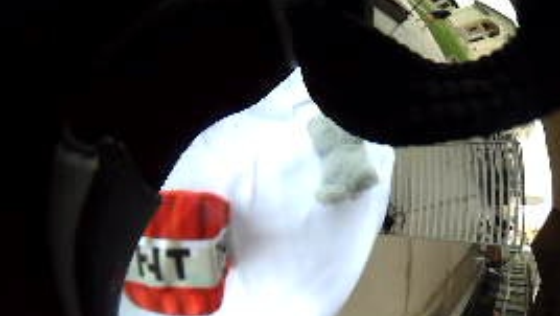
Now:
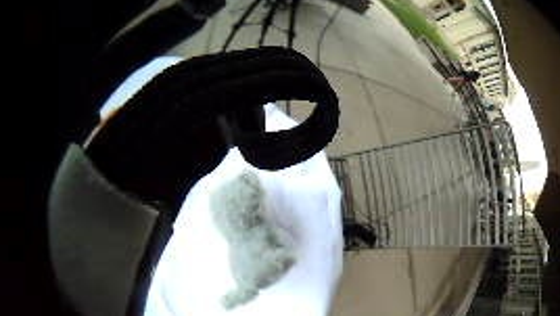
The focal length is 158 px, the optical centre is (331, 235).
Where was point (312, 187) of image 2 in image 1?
[377, 149]
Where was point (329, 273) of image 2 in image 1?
[377, 216]
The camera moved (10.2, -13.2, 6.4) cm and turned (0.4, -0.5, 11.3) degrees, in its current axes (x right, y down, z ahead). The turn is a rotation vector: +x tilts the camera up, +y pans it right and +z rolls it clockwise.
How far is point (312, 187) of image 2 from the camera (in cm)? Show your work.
Same point in image 1: (377, 149)
Lens distortion: too large to triangulate
Estimated depth ≈ 26.9 cm
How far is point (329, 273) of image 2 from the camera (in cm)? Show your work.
Same point in image 1: (377, 216)
Lens distortion: small
With the camera's turn undone = (377, 216) rotated by (-0.4, 0.5, -11.3) degrees = (374, 208)
Parallax in y = 208 − 273 = -65 px
Pixels from centre = 208 − 235 = -27 px
Depth = (focal length × move down − pixels from centre × move ahead) ÷ parallax = (158 × (-13.2) − (-27) × 6.4) ÷ (-65) = (-2085.6 − (-172.8)) ÷ (-65) = -1912.8 ÷ (-65) = 29.4 cm
